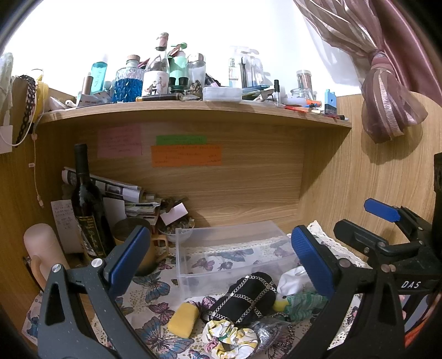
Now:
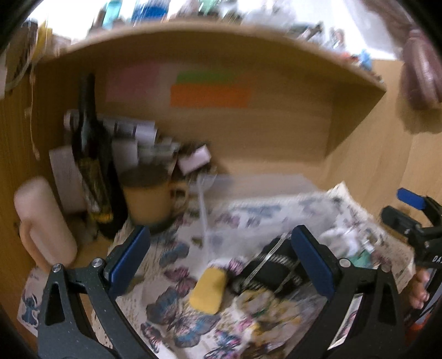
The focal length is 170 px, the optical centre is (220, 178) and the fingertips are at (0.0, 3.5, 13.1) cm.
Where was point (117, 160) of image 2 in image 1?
[108, 215]
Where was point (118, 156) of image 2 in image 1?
[109, 212]
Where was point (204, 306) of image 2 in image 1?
[179, 331]
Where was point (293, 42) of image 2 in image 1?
[248, 108]
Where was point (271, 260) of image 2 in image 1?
[235, 296]
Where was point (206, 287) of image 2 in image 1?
[181, 317]
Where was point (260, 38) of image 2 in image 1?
[218, 110]
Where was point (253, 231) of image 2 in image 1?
[225, 273]
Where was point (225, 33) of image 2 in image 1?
[187, 111]
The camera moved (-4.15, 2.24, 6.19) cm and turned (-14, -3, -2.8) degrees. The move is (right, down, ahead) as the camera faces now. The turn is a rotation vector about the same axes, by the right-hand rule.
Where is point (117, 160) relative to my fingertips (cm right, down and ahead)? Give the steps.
Match in image 1: (108, 215)
Lens distortion: too large to triangulate
Depth by eye ≈ 28.7 cm
Right of the camera ≈ -20.1 cm
Down from the camera ≈ -3.6 cm
Offset = (right, down, depth) − fingertips = (-20.1, -3.6, 28.7) − (0.0, 3.5, 13.1) = (-20.1, -7.1, 15.6) cm
Between the fingers? no
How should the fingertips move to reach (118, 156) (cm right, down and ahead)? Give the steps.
Match in image 1: (109, 212)
Lens distortion: too large to triangulate
Depth by eye ≈ 28.5 cm
Right of the camera ≈ -19.7 cm
Down from the camera ≈ -4.3 cm
Offset = (right, down, depth) − fingertips = (-19.7, -4.3, 28.5) − (0.0, 3.5, 13.1) = (-19.7, -7.8, 15.4) cm
Between the fingers? no
